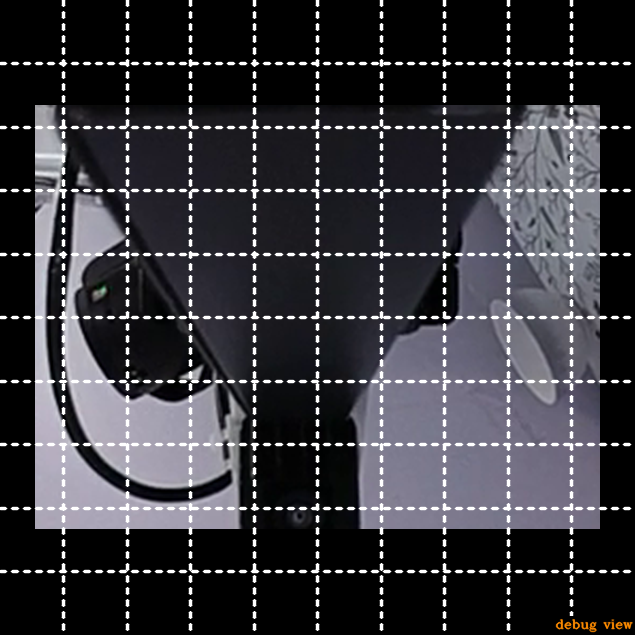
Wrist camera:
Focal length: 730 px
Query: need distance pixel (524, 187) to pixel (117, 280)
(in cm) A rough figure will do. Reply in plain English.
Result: Best guess: 46 centimeters.
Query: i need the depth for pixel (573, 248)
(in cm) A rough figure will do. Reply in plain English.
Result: 61 centimeters from the camera.
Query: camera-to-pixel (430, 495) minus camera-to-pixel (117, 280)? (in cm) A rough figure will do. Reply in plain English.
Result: About 48 centimeters further away.
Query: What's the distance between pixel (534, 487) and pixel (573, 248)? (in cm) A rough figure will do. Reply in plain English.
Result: Around 29 centimeters, point to point.
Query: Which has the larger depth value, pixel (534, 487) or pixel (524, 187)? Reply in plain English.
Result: The farther one is pixel (534, 487).
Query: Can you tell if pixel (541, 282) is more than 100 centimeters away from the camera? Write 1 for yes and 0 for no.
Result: 0
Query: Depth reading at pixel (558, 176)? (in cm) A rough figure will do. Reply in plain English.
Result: Around 57 centimeters.
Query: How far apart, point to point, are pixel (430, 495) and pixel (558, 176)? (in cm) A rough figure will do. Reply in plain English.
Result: approx 38 centimeters
